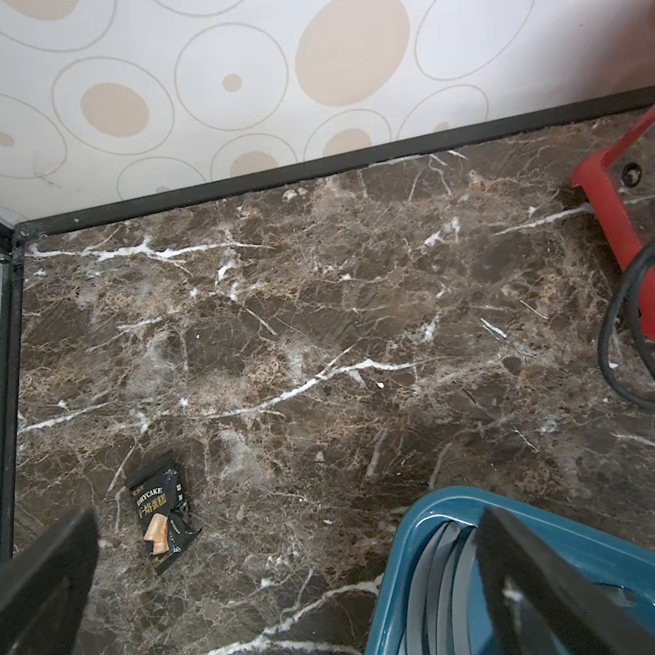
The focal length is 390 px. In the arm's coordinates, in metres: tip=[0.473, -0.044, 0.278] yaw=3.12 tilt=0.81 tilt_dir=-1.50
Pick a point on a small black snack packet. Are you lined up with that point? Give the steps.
Small black snack packet: pixel (162, 518)
Going straight down, the gripper lands at: (316, 472)
Error right in the image ≈ -0.131 m
Error up in the image ≈ -0.032 m
Image right, in the arm's axes = (cos(yaw), sin(yaw)) = (cos(3.12), sin(3.12)) = (-1.000, 0.022)
Image up, in the arm's axes = (-sin(yaw), cos(yaw)) = (-0.022, -1.000)
Move = error right × image right + error up × image up = -0.131 × (-1.000, 0.022) + (-0.032) × (-0.022, -1.000) = (0.132, 0.029) m
New position = tip + move = (0.473, -0.044) + (0.132, 0.029) = (0.605, -0.015) m
Distance to move = √(0.132² + 0.029²) = 0.135 m
Lined up (within 0.02 m)? 0.135 ≥ 0.02, so no
